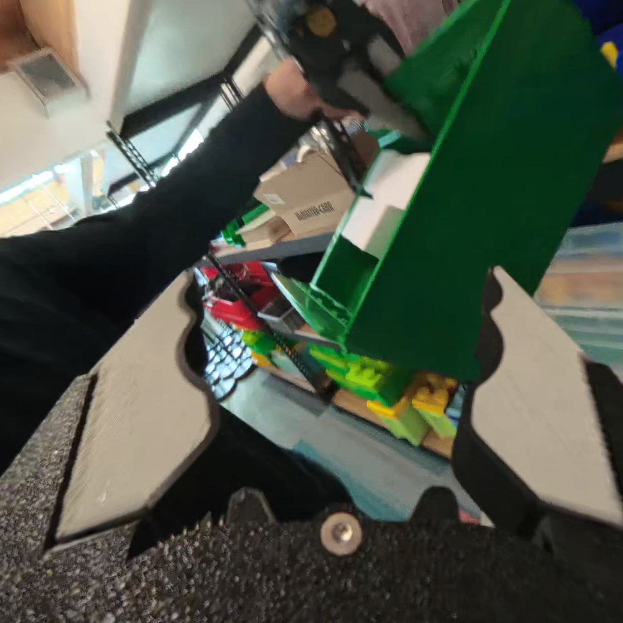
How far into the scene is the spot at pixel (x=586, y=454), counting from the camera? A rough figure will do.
6 centimetres

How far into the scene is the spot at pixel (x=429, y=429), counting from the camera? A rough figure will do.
158 centimetres

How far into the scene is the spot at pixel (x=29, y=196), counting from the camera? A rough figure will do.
412 centimetres

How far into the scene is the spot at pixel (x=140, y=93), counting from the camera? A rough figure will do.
137 centimetres

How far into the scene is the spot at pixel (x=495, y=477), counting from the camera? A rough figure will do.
6 centimetres

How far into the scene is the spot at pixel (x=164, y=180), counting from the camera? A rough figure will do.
45 centimetres

